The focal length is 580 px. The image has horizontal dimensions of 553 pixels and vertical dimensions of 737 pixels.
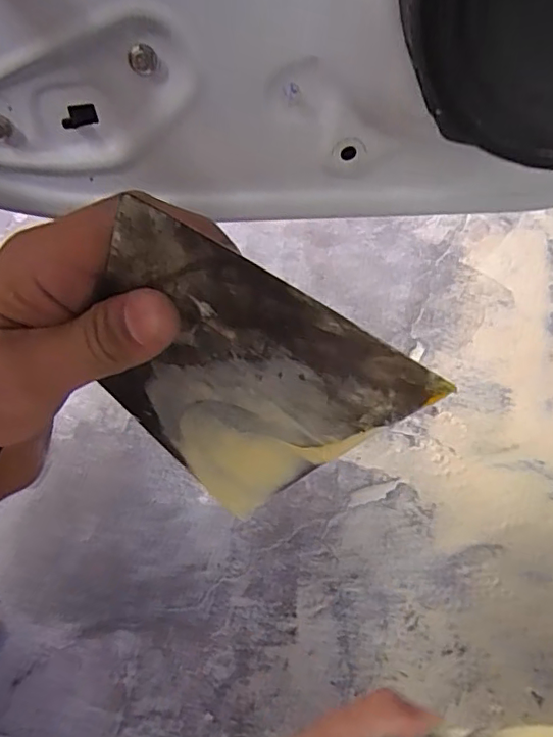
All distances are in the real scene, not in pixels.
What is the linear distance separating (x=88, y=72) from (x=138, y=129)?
34 millimetres

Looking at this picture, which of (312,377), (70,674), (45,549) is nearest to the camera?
(312,377)

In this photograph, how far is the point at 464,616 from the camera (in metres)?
0.570

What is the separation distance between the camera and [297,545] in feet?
2.023

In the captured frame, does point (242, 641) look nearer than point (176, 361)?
No

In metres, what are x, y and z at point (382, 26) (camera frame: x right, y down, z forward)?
(0.043, -0.139, 0.235)

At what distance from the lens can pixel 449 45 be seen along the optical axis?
0.733 feet

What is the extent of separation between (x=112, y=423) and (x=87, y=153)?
0.481 m

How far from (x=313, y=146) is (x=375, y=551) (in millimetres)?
446

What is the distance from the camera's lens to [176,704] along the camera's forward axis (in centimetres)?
53.3

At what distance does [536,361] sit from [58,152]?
25.65 inches

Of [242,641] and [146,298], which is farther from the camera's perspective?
[242,641]

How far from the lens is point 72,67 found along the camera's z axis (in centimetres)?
26.0

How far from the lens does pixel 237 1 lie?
0.243 m

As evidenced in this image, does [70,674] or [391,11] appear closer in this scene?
[391,11]

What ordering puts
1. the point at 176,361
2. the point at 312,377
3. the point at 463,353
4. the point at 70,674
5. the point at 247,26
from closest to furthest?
1. the point at 312,377
2. the point at 176,361
3. the point at 247,26
4. the point at 70,674
5. the point at 463,353

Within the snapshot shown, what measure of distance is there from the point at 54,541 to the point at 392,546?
0.365 metres

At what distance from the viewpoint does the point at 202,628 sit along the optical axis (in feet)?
1.872

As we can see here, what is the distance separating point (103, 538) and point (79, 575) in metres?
0.044

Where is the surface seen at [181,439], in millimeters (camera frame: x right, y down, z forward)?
(-40, 30, 243)

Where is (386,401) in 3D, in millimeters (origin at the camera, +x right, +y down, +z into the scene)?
(31, 9, 164)

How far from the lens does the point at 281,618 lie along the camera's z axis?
0.575 m

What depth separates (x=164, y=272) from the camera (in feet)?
0.569
